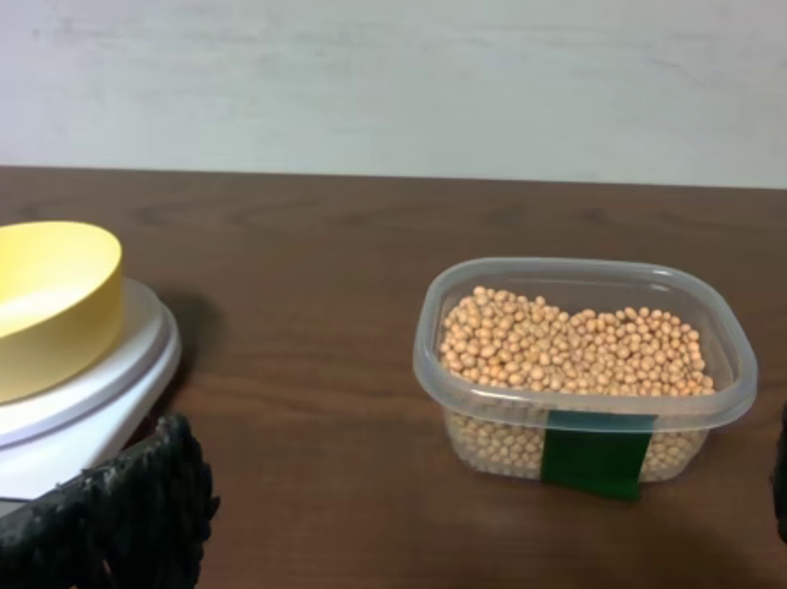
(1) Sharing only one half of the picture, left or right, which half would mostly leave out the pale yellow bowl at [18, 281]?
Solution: right
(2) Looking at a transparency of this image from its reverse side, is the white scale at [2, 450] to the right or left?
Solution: right
